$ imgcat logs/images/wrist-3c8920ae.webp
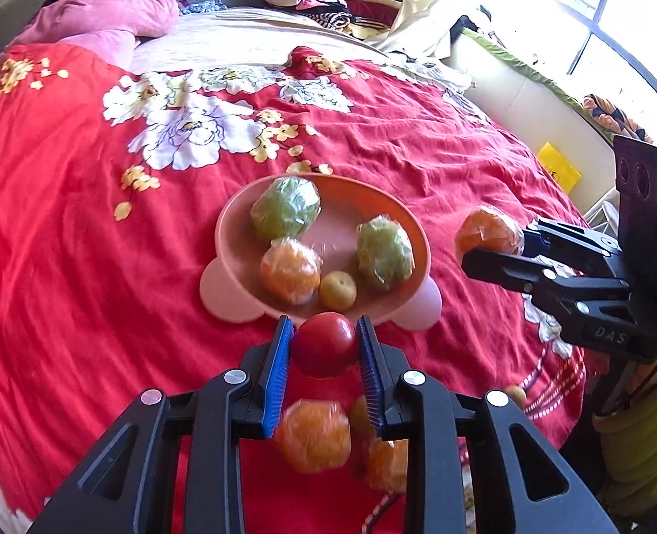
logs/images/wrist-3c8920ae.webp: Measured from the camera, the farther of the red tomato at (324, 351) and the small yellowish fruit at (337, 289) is the small yellowish fruit.
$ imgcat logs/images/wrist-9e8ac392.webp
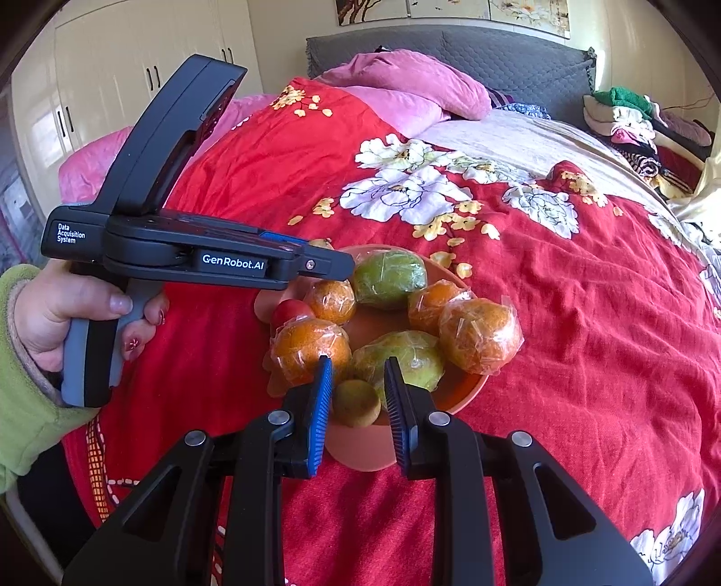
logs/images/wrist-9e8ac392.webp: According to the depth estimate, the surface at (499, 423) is 0.121 m from the camera.
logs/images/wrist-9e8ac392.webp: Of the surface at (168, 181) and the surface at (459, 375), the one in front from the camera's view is the surface at (168, 181).
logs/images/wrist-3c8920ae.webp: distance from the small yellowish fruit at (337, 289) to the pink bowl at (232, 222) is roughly 0.090 m
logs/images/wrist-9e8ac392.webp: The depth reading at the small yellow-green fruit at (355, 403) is 0.122 m.
